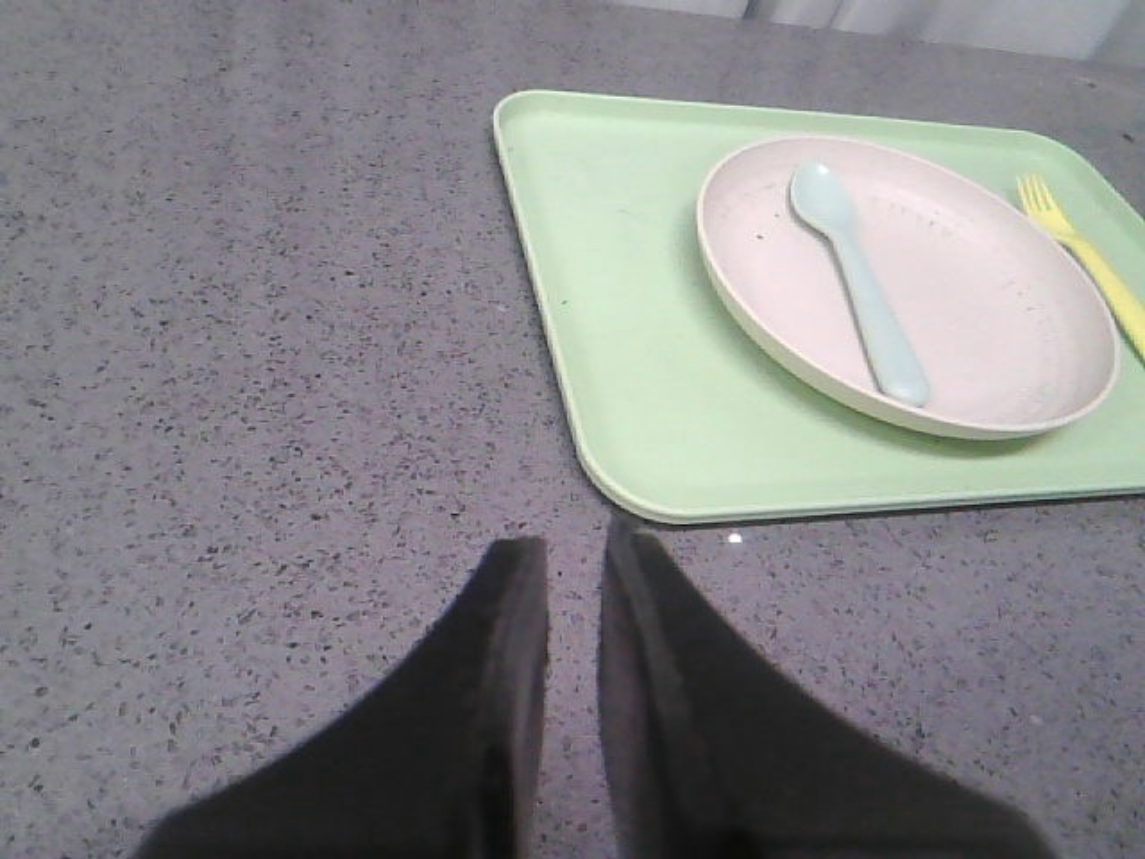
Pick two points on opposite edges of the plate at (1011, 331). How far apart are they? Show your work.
True span ≈ 19.2 cm
Opposite edges: (703, 183), (1104, 397)
Span in pixels = √((1104 − 703)² + (397 − 183)²) = 455 px
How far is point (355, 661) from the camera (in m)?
0.26
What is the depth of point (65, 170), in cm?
36.5
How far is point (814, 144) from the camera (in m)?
0.46
